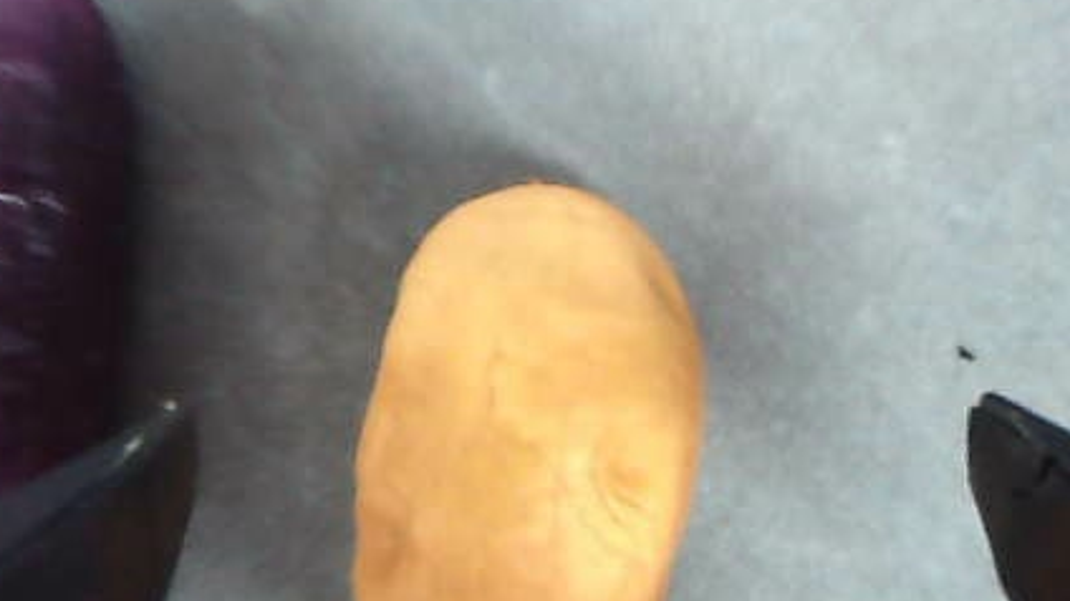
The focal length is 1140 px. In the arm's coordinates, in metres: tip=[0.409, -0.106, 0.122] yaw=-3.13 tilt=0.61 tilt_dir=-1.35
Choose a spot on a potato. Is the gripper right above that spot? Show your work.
Potato: pixel (528, 465)
Where the gripper would land: (636, 452)
Offset right in the image ~ -0.016 m
Offset up in the image ~ -0.002 m
Image right, in the arm's axes = (cos(yaw), sin(yaw)) = (cos(-3.13), sin(-3.13)) = (-1.000, -0.012)
Image up, in the arm's axes = (-sin(yaw), cos(yaw)) = (0.012, -1.000)
Move = offset right * image right + offset up * image up = -0.016 * (-1.000, -0.012) + (-0.002) * (0.012, -1.000) = (0.016, 0.002) m
Target = tip + move = (0.409, -0.106) + (0.016, 0.002) = (0.425, -0.104) m
Length of the move = sqrt(0.016**2 + 0.002**2) = 0.016 m
Lined up (within 0.02 m)? 0.016 < 0.02, so yes
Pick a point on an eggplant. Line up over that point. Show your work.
Eggplant: pixel (6, 246)
Where the gripper would land: (636, 452)
Offset right in the image ~ -0.122 m
Offset up in the image ~ 0.040 m
Image right, in the arm's axes = (cos(yaw), sin(yaw)) = (cos(-3.13), sin(-3.13)) = (-1.000, -0.012)
Image up, in the arm's axes = (-sin(yaw), cos(yaw)) = (0.012, -1.000)
Move = offset right * image right + offset up * image up = -0.122 * (-1.000, -0.012) + 0.040 * (0.012, -1.000) = (0.122, -0.039) m
Target = tip + move = (0.409, -0.106) + (0.122, -0.039) = (0.531, -0.145) m
Length of the move = sqrt(0.122**2 + (-0.039)**2) = 0.128 m
Lined up before the move (within 0.02 m)? 0.128 >= 0.02, so no
